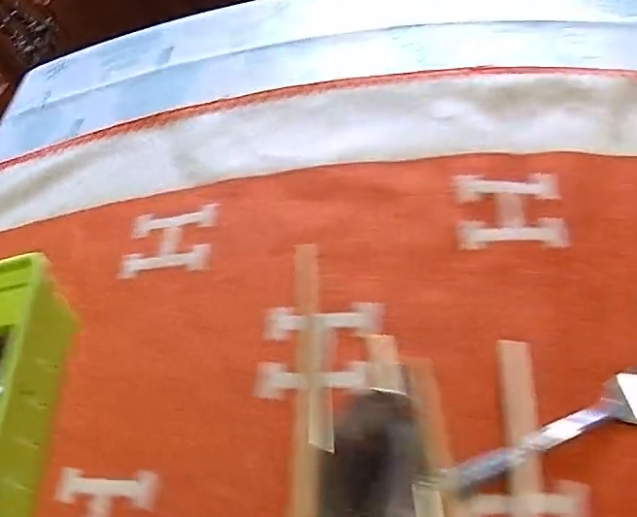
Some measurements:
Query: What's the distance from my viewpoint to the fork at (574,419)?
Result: It's roughly 209 mm from the lens.
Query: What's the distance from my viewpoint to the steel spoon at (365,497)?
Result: It's roughly 191 mm from the lens.
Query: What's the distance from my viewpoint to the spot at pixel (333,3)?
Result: It's roughly 427 mm from the lens.
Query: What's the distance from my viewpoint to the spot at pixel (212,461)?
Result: It's roughly 228 mm from the lens.
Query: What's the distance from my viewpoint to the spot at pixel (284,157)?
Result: It's roughly 326 mm from the lens.
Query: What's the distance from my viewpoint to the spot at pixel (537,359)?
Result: It's roughly 229 mm from the lens.
